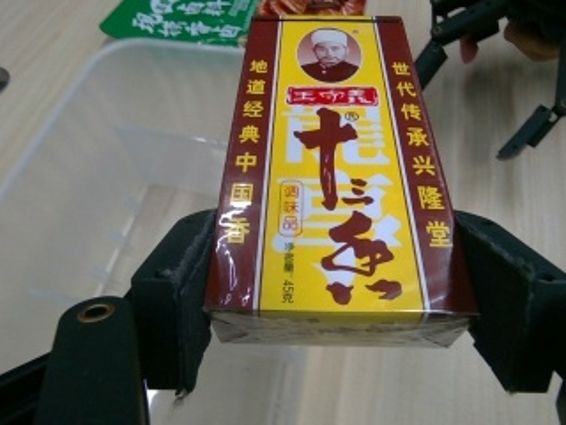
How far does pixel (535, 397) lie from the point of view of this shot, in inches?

8.0 inches

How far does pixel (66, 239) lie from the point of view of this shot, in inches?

8.5 inches

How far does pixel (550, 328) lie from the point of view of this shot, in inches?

2.5 inches

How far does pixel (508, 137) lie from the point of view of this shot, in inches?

11.5 inches

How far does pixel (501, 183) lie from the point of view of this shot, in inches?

10.7 inches

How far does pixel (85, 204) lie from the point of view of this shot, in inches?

9.0 inches

